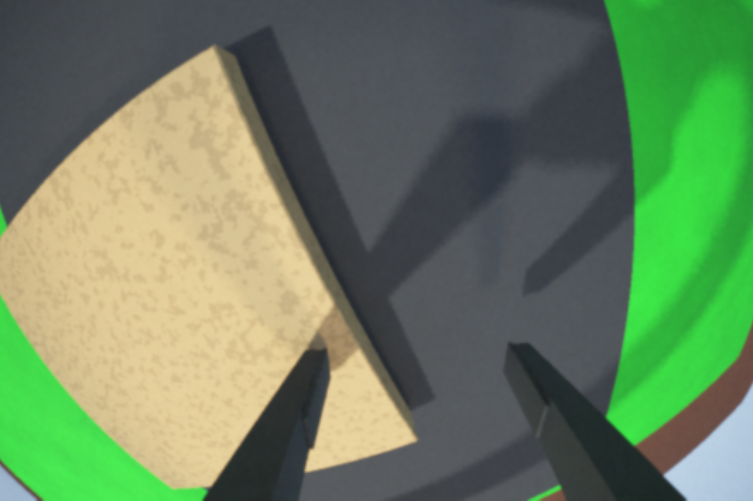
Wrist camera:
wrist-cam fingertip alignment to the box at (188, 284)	0.079 metres left; 0.033 metres up
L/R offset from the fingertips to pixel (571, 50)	0.065 metres right
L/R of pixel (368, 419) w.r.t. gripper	left
